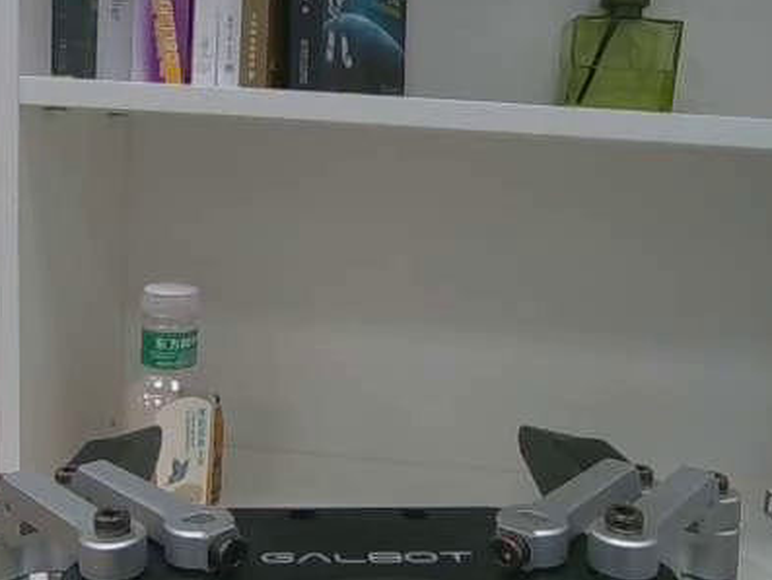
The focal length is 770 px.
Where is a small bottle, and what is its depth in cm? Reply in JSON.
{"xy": [621, 55], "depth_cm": 62.9}
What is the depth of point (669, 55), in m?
0.618
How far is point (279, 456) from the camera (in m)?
0.739
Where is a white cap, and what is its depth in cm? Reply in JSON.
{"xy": [164, 298], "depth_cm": 52.4}
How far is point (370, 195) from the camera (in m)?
0.705
